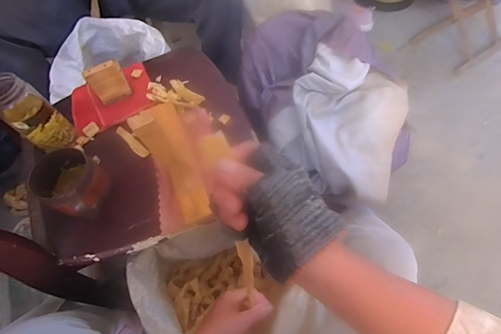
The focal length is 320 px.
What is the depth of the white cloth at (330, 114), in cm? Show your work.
Endpoints: (268, 123), (386, 198)
Actual span ≈ 33.0 cm
Span in pixels = √((386 - 268)² + (198 - 123)²) = 140 px
Depth = focal length × actual span / span in pixels = 320 × 33.0 / 140 = 75.4 cm
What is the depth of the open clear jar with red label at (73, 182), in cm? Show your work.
Endpoints: (38, 161), (102, 201)
Actual span ≈ 12.6 cm
Span in pixels = √((102 - 38)² + (201 - 161)²) = 75 px
Depth = focal length × actual span / span in pixels = 320 × 12.6 / 75 = 53.8 cm
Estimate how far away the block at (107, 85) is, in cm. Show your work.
Endpoints: (99, 64), (115, 101)
Actual span ≈ 8.1 cm
Span in pixels = √((115 - 99)² + (101 - 64)²) = 40 px
Depth = focal length × actual span / span in pixels = 320 × 8.1 / 40 = 64.8 cm
